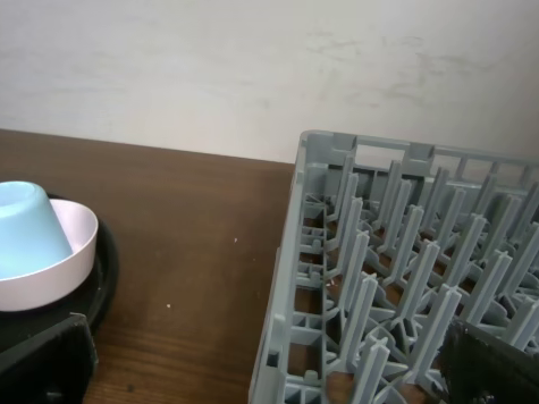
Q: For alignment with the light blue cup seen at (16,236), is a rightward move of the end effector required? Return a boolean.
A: false
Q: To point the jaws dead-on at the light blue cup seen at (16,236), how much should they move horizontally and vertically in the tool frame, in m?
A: 0.196 metres left, then 0.071 metres down
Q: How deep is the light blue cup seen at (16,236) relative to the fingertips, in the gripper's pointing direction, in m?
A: 0.175 metres
